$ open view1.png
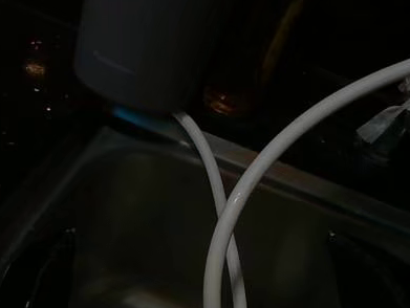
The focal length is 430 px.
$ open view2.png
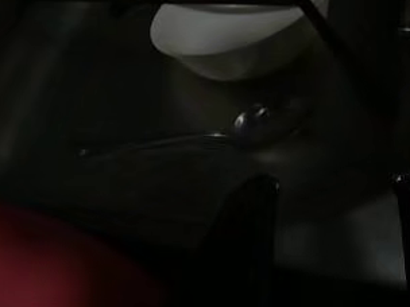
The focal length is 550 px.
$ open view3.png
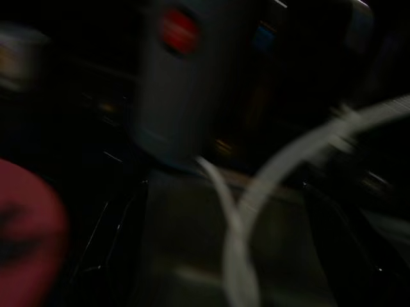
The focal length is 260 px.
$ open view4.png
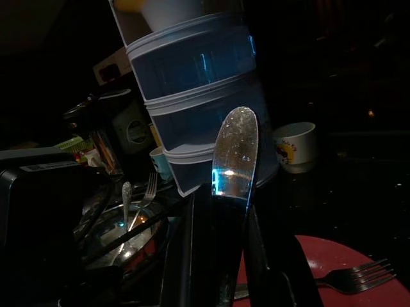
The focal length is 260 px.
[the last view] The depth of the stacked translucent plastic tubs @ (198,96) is 16 inches.
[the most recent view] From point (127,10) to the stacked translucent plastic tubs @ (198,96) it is 8 inches.
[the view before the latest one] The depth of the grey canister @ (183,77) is 12 inches.
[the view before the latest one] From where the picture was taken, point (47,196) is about 9 inches away.
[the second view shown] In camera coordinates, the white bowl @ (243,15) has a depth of 16 inches.
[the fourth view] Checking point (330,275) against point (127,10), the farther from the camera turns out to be point (127,10).
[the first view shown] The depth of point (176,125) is 15 inches.
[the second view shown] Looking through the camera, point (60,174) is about 16 inches away.
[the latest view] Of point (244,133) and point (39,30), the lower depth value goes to point (244,133).
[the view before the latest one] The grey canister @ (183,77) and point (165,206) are 7 inches apart.
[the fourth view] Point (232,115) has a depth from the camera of 5 inches.
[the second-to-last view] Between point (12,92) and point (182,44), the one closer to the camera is point (182,44).
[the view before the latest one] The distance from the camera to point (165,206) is 14 inches.
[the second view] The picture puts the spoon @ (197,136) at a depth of 14 inches.
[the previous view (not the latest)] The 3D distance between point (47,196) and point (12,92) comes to 11 inches.
